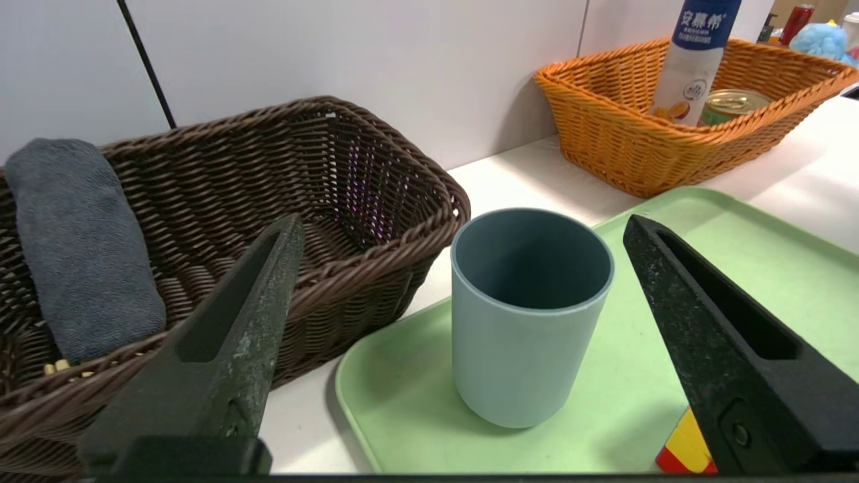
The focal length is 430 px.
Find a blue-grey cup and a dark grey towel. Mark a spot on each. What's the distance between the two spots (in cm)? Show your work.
Blue-grey cup: at (532, 262), depth ≈ 23.1 cm
Dark grey towel: at (78, 229), depth ≈ 23.3 cm
Gap across the image ≈ 24.6 cm
Depth gap = 23.3 - 23.1 = 0.2 cm
Distance = √(gap across the image² + depth gap²) = √(24.6² + 0.2²) = 24.6 cm
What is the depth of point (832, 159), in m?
0.445
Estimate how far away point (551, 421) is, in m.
0.238
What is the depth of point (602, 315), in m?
0.294
